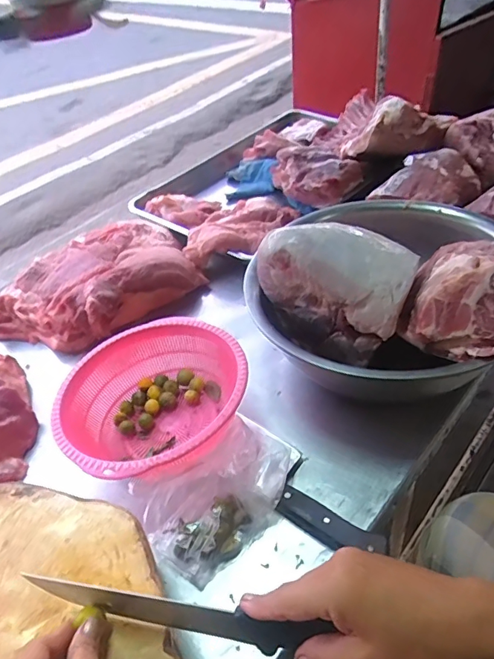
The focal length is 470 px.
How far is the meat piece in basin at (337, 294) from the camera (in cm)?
59.1
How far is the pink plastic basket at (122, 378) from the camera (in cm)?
59.3
